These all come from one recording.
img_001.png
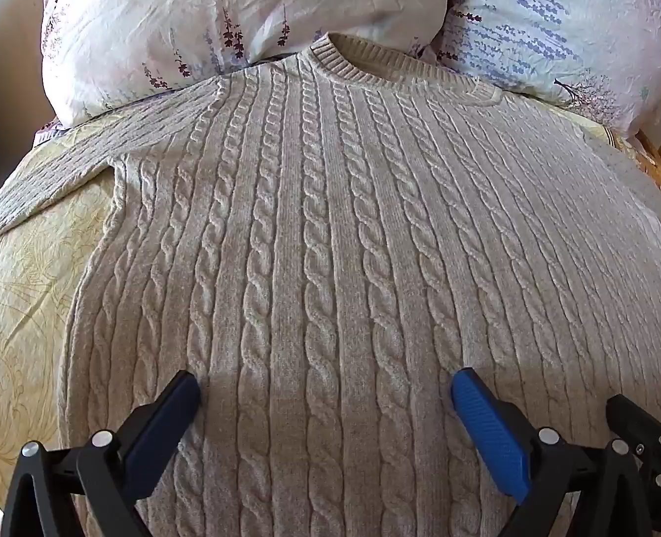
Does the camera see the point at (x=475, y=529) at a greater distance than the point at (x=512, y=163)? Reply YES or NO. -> NO
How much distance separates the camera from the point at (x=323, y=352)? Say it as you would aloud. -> twelve centimetres
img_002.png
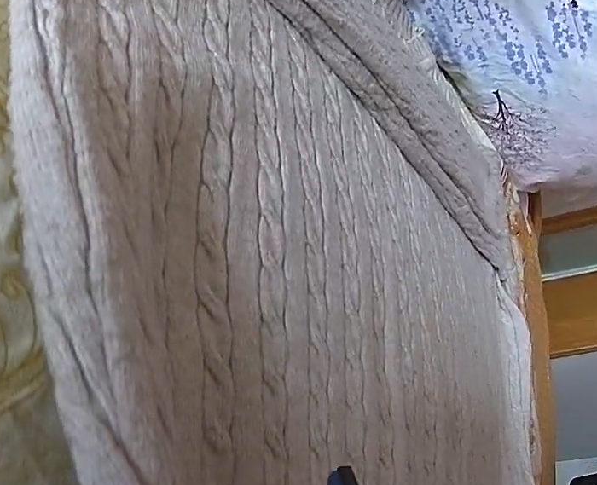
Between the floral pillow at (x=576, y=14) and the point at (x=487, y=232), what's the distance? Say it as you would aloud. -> twenty-seven centimetres
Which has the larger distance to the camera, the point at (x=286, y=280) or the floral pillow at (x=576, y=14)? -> the floral pillow at (x=576, y=14)
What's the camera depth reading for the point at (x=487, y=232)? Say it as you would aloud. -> forty-six centimetres
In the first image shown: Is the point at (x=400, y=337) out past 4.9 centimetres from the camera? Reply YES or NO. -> YES
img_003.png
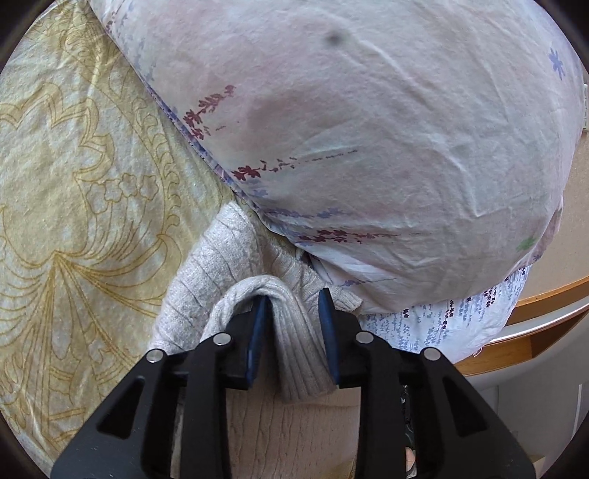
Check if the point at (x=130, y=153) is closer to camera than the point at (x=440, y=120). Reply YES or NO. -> NO
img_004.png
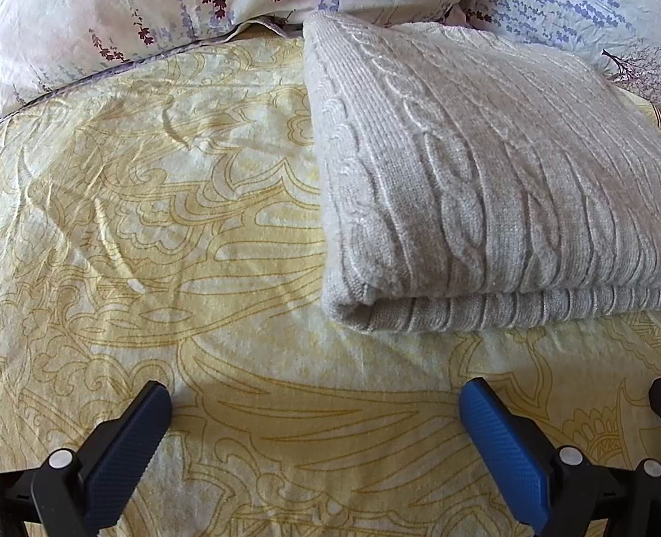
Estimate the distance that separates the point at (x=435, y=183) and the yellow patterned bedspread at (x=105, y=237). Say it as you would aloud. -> fifteen centimetres
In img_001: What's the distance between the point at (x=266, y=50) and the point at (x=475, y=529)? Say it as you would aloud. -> forty-three centimetres
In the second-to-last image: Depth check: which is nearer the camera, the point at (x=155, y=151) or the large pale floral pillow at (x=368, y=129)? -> the large pale floral pillow at (x=368, y=129)
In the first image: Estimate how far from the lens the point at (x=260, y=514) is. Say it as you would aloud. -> eight centimetres
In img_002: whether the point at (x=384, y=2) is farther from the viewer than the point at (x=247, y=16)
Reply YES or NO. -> YES
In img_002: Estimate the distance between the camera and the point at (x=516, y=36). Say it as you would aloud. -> fifty centimetres
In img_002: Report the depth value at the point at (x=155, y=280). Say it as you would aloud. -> thirteen centimetres
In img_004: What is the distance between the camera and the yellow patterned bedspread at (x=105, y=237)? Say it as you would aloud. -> fourteen centimetres
